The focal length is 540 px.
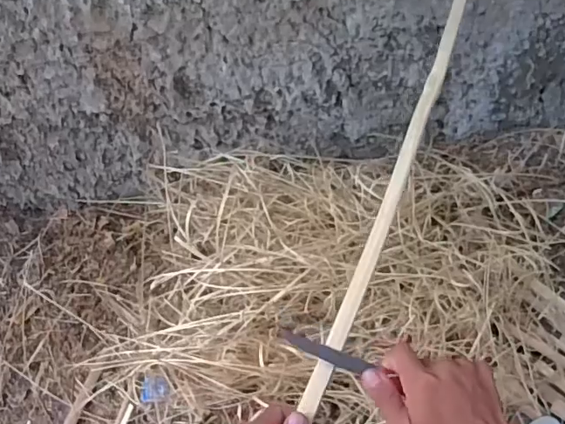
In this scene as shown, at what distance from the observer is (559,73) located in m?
1.039

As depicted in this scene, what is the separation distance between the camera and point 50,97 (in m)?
0.958

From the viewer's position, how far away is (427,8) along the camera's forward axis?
88.6 cm

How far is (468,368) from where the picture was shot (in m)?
0.405

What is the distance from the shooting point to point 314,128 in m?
1.077

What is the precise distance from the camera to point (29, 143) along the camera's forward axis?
1.027 meters

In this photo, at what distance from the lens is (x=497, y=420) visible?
38.1cm

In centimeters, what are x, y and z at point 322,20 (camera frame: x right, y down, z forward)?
(7.2, -33.6, 90.9)

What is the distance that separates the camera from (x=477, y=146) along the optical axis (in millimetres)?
1122

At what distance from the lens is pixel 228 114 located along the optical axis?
3.388 feet
